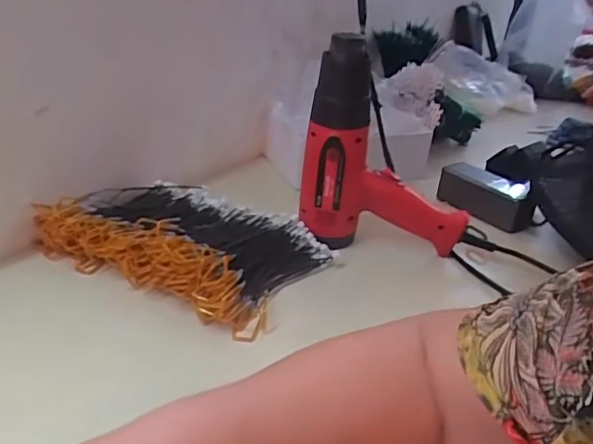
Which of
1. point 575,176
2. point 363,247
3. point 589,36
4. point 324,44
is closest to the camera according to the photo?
point 363,247

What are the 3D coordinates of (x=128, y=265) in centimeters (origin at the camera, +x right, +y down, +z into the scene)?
(-17.1, 4.4, 56.0)

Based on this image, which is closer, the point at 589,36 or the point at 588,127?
the point at 588,127

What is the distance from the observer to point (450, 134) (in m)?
1.004

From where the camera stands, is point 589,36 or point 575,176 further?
point 589,36

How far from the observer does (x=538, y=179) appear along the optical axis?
28.62 inches

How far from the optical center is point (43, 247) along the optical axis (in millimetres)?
602

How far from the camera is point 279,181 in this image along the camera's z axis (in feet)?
3.226

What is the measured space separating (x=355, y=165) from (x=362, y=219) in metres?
0.073

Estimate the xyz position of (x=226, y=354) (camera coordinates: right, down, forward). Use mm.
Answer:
(-63, 119, 493)

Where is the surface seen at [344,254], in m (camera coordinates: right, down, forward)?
(0.057, 0.038, 0.641)

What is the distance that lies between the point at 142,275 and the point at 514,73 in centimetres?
104.5

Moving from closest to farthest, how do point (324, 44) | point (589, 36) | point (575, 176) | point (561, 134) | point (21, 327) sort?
point (21, 327), point (575, 176), point (324, 44), point (561, 134), point (589, 36)

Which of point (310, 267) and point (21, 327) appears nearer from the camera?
point (21, 327)

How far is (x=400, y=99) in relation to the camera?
2.980ft

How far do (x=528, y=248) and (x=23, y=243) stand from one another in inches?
23.84

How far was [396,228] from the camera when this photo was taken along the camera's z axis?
663mm

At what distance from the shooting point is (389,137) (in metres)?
0.822

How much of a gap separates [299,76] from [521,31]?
29.31 inches

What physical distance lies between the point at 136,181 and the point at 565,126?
85.8 cm

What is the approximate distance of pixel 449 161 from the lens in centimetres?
104.3

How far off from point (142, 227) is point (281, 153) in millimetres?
328

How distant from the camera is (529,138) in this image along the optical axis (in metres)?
1.100
